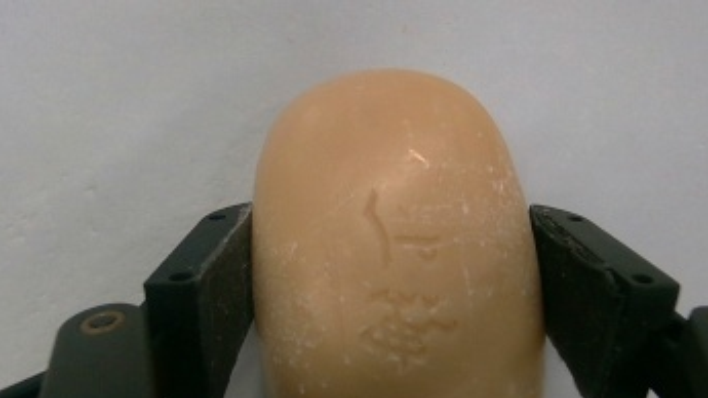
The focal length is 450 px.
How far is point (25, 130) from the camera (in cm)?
11.0
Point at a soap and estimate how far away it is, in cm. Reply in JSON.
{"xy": [395, 269], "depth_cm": 7.4}
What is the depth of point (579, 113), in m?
0.12
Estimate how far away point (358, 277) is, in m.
0.07
